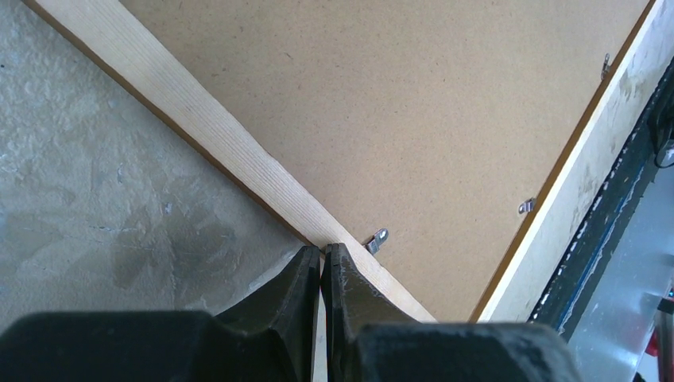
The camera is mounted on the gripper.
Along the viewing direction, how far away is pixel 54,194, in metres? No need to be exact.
0.10 metres
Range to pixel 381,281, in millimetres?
184 millimetres
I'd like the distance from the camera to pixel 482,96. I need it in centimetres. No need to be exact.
21 centimetres
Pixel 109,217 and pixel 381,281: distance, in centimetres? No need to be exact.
13 centimetres
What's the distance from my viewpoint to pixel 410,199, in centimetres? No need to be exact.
19 centimetres
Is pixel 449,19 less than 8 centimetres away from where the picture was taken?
no
